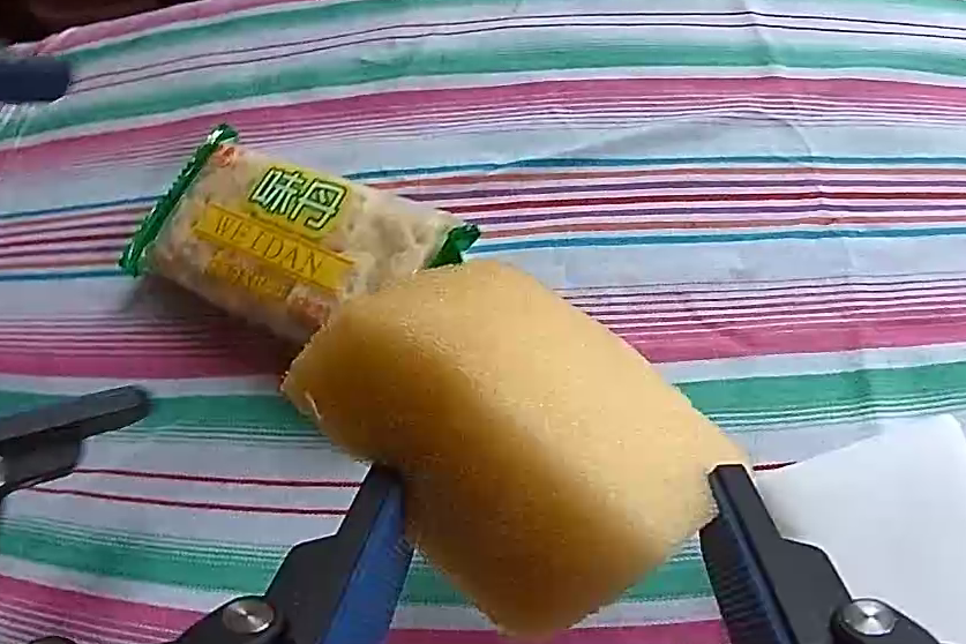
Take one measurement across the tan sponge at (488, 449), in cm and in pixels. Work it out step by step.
True size ≈ 4.8 cm
Edge pixels: (410, 531), (605, 328)
Apparent size = sqrt((605 - 410)^2 + (531 - 328)^2) = 281 px
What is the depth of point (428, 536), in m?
0.11
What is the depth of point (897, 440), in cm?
15.7
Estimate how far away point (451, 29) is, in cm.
26.6
